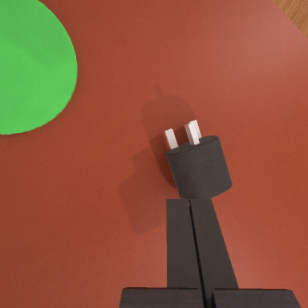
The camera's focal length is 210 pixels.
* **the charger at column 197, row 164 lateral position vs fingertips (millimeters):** 12 to the right
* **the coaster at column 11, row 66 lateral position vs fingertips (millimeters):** 111 to the left
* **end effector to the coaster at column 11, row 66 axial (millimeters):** 72
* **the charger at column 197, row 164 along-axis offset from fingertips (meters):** 0.055
